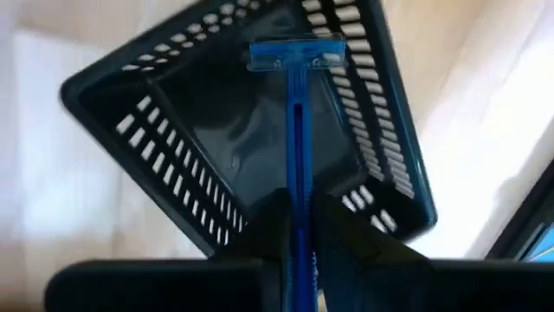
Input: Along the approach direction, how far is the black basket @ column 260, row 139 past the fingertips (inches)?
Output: Roughly 2.6 inches.
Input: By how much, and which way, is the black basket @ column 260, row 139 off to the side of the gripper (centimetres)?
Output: Left: 1.9 centimetres.
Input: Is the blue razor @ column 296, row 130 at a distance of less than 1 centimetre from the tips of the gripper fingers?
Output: No.
